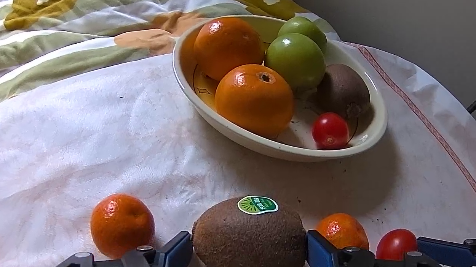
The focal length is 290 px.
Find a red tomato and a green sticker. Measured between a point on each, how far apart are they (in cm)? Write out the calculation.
Red tomato: pixel (400, 240), depth ~ 17.4 cm
Green sticker: pixel (252, 204), depth ~ 14.4 cm
Difference in the image plane ~ 10.8 cm
Depth difference = 17.4 - 14.4 = 3.0 cm
Straight-line distance = sqrt(difference in the image plane**2 + depth difference**2) = sqrt(10.8**2 + 3.0**2) = 11.2 cm
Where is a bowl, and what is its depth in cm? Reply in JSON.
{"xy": [364, 127], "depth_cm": 24.5}
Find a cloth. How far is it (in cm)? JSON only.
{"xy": [34, 161], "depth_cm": 16.9}
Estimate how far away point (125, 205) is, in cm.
14.0
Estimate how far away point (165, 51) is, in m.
0.543
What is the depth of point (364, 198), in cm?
22.1
